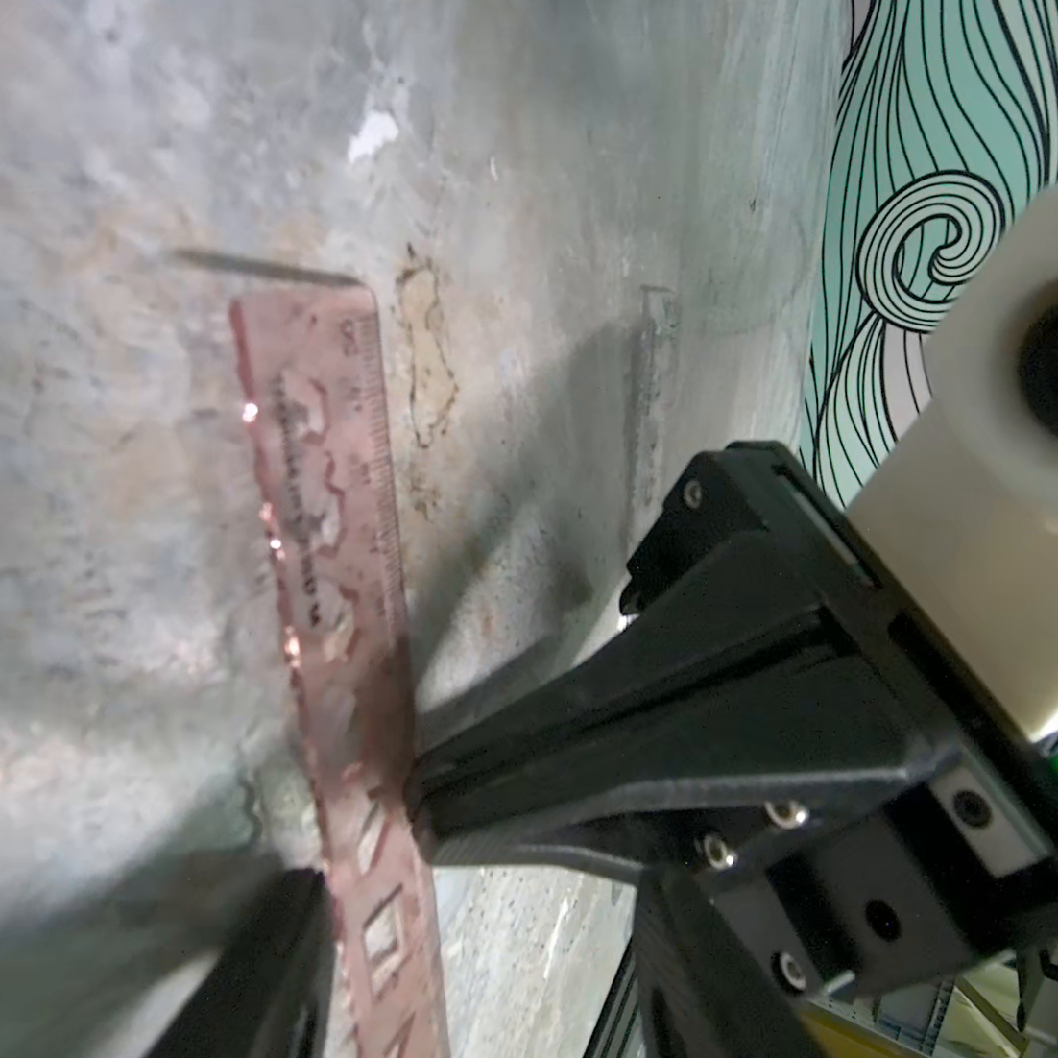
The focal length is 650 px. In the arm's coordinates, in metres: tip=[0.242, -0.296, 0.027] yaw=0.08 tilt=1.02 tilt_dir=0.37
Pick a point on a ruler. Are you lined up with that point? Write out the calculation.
Ruler: at (311, 368)
Where the gripper would land, going straight down: (357, 836)
Offset right in the picture ≈ -0.006 m
Offset up in the picture ≈ 0.072 m
Picture right, in the arm's axes = (cos(yaw), sin(yaw)) = (cos(0.08), sin(0.08)) = (0.997, 0.080)
Picture up, in the arm's axes = (-sin(yaw), cos(yaw)) = (-0.080, 0.997)
Move = offset right × picture right + offset up × picture up = -0.006 × (0.997, 0.080) + 0.072 × (-0.080, 0.997) = (-0.012, 0.071) m
Target = tip + move = (0.242, -0.296) + (-0.012, 0.071) = (0.230, -0.225) m
Length of the move = √((-0.012)² + 0.071²) = 0.072 m
Lined up (within 0.02 m)? 0.072 ≥ 0.02, so no
